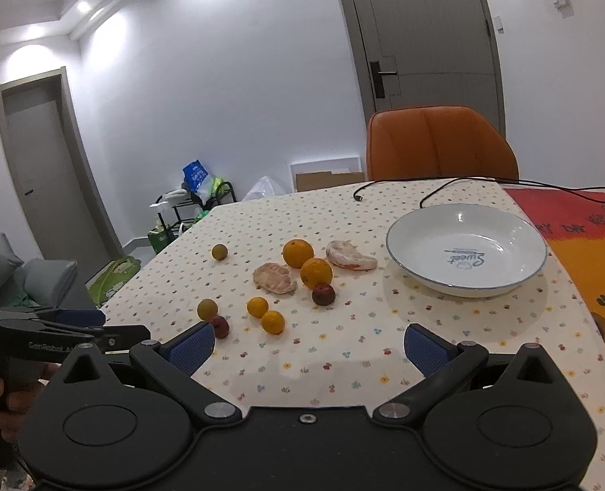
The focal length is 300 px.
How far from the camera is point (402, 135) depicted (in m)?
0.714

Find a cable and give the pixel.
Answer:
(438, 189)

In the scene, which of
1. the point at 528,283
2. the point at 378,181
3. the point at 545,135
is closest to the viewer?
the point at 528,283

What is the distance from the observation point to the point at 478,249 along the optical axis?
34.5cm

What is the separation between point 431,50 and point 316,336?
1.751 m

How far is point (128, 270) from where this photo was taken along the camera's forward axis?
228.2 centimetres

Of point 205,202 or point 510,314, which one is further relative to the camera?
point 205,202

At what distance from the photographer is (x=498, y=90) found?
1.297 meters

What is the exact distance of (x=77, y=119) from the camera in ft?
6.421

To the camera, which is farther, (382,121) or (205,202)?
(205,202)

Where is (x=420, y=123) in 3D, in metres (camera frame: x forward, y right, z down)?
(0.734, 0.325, -0.342)

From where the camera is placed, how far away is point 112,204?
2.446 m

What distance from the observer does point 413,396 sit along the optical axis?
0.196 ft

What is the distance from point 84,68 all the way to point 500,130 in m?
3.392

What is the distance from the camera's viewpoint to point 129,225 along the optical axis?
2.579 metres

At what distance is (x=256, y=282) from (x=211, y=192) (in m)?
1.721

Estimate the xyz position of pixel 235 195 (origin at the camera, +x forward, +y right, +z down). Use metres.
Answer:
(2.117, -0.487, -0.366)

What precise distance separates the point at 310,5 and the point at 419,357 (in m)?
1.939

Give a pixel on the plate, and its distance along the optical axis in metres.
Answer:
(466, 250), 0.350 metres
